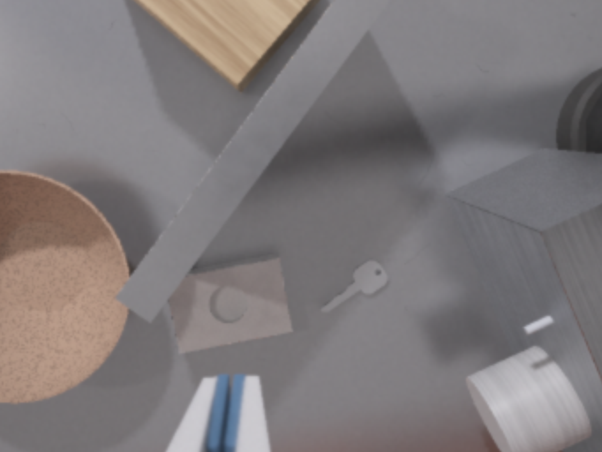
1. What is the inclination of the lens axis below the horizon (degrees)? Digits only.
79
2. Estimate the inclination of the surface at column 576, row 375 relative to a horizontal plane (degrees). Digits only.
90
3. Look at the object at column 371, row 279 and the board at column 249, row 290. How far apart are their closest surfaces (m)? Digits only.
0.02
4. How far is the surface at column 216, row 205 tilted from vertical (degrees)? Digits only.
90
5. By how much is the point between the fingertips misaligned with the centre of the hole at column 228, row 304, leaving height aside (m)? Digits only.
0.06
